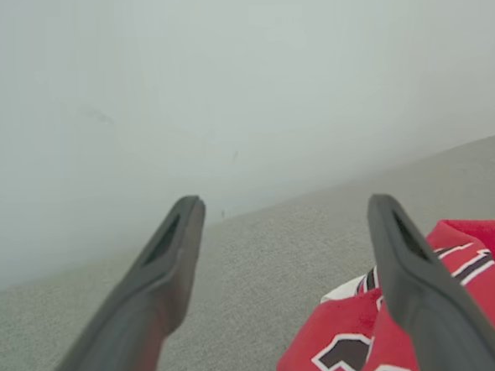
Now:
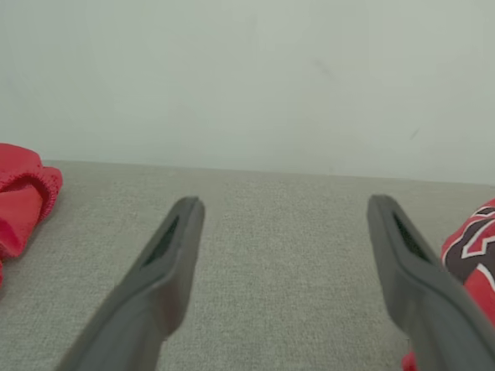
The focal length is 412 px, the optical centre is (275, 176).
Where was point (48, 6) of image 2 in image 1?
out of view
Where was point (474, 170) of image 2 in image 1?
[310, 171]
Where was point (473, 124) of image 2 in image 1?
[294, 126]
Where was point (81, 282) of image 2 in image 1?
out of view
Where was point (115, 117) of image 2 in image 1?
out of view
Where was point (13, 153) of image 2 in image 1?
out of view
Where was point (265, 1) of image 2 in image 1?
out of view
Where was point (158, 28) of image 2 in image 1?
out of view
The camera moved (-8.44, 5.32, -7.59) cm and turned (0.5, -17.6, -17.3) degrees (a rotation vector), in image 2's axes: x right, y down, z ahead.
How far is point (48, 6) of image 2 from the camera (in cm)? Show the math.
In image 1: out of view, so can't triangulate
Depth ≈ 52.7 cm
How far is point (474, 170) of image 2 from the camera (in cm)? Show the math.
In image 1: (310, 171)
Lens distortion: small
With the camera's turn undone = (310, 171) rotated by (-0.5, 17.6, 17.3) degrees = (443, 206)
Parallax in y = 206 − 170 = 36 px
Pixels from centre = 206 − 176 = 30 px
Depth = (focal length × move down − pixels from centre × move ahead) ÷ parallax = (412 × 5.32 − 30 × (-7.59)) ÷ 36 = (2191.84 − (-227.7)) ÷ 36 = 2419.54 ÷ 36 = 67.2 cm
